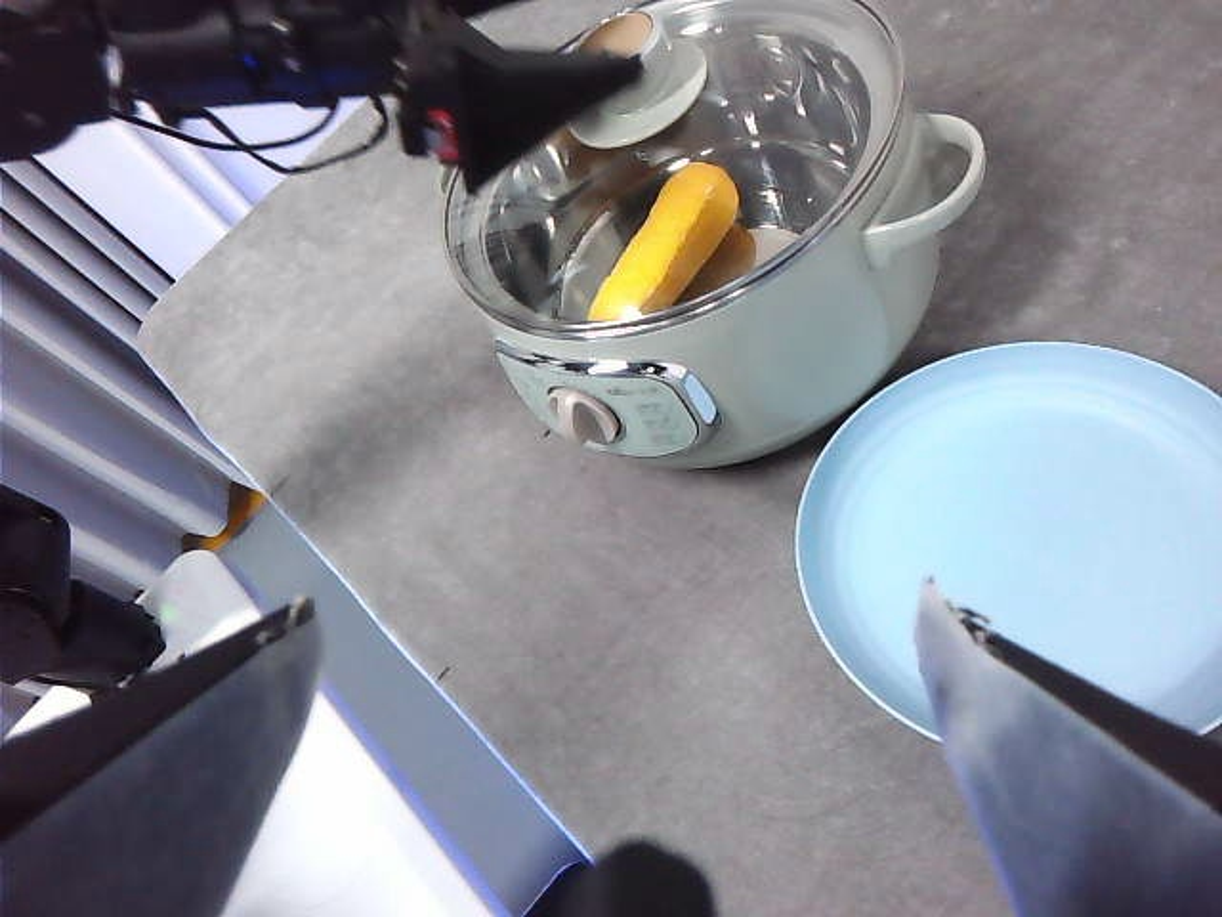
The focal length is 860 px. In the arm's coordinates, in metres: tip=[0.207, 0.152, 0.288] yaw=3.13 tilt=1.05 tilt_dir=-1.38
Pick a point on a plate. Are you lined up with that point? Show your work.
Plate: at (1041, 478)
Spot straight below the gripper: below the image
Gap right in the image ≈ 0.115 m
Gap up in the image ≈ 0.172 m
Image right, in the arm's axes = (cos(yaw), sin(yaw)) = (cos(3.13), sin(3.13)) = (-1.000, 0.012)
Image up, in the arm's axes = (-sin(yaw), cos(yaw)) = (-0.012, -1.000)
Move = gap right × image right + gap up × image up = 0.115 × (-1.000, 0.012) + 0.172 × (-0.012, -1.000) = (-0.117, -0.171) m
New position = tip + move = (0.207, 0.152) + (-0.117, -0.171) = (0.090, -0.019) m
Length of the move = √((-0.117)² + (-0.171)²) = 0.207 m
Lined up (within 0.02 m)? 0.207 ≥ 0.02, so no
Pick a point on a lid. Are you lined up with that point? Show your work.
Lid: at (770, 90)
Spot straight below the gripper: below the image
Gap right in the image ≈ 0.029 m
Gap up in the image ≈ 0.368 m
Image right, in the arm's axes = (cos(yaw), sin(yaw)) = (cos(3.13), sin(3.13)) = (-1.000, 0.012)
Image up, in the arm's axes = (-sin(yaw), cos(yaw)) = (-0.012, -1.000)
Move = gap right × image right + gap up × image up = 0.029 × (-1.000, 0.012) + 0.368 × (-0.012, -1.000) = (-0.033, -0.368) m
New position = tip + move = (0.207, 0.152) + (-0.033, -0.368) = (0.174, -0.216) m
Length of the move = √((-0.033)² + (-0.368)²) = 0.369 m
Lined up (within 0.02 m)? 0.369 ≥ 0.02, so no
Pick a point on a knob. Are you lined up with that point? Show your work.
Knob: at (583, 419)
Spot straight below the gripper: below the image
Gap right in the image ≈ -0.083 m
Gap up in the image ≈ 0.200 m
Image right, in the arm's axes = (cos(yaw), sin(yaw)) = (cos(3.13), sin(3.13)) = (-1.000, 0.012)
Image up, in the arm's axes = (-sin(yaw), cos(yaw)) = (-0.012, -1.000)
Move = gap right × image right + gap up × image up = -0.083 × (-1.000, 0.012) + 0.200 × (-0.012, -1.000) = (0.081, -0.201) m
New position = tip + move = (0.207, 0.152) + (0.081, -0.201) = (0.288, -0.049) m
Length of the move = √(0.081² + (-0.201)²) = 0.217 m
Lined up (within 0.02 m)? 0.217 ≥ 0.02, so no
